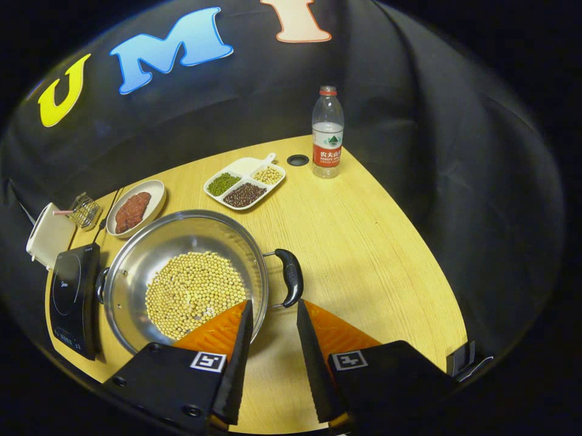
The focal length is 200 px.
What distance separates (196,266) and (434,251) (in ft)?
2.33

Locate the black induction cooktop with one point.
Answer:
[69, 300]

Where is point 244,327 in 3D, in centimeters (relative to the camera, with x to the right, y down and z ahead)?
(-2.6, 7.5, 9.7)

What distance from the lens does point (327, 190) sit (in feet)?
1.27

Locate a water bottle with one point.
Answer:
(327,133)

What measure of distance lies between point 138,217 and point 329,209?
1.477ft

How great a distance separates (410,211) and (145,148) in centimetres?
98.5

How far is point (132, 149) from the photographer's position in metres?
0.45

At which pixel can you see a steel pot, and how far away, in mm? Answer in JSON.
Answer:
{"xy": [151, 254], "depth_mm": 274}

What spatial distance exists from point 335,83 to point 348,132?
202 millimetres

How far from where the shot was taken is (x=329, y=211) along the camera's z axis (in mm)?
349

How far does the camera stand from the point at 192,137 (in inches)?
19.66

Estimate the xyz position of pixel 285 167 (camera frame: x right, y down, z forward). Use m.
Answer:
(-0.013, -0.141, 0.463)

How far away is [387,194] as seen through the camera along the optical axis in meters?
0.36

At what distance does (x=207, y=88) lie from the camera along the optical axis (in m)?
0.39

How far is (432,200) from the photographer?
1.703 feet

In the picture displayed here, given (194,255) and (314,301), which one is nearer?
(314,301)

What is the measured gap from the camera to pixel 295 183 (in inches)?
16.28

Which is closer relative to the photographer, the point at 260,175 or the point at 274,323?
the point at 274,323

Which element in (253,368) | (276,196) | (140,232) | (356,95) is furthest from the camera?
(356,95)
